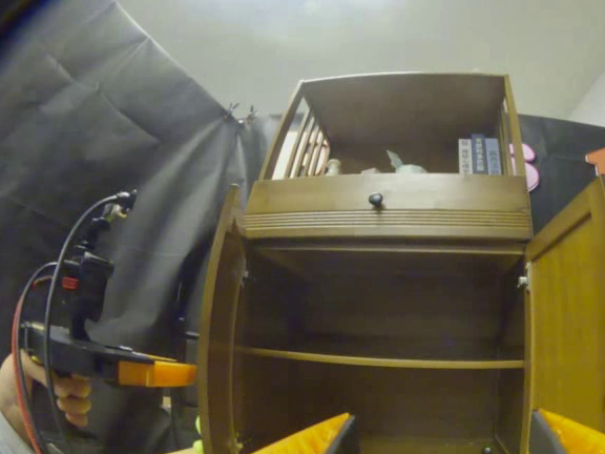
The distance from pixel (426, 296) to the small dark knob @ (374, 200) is fifteen inches.
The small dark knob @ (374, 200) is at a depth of twenty-four inches.
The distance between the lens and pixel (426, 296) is thirty-one inches.
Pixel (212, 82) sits ninety-five inches from the camera.
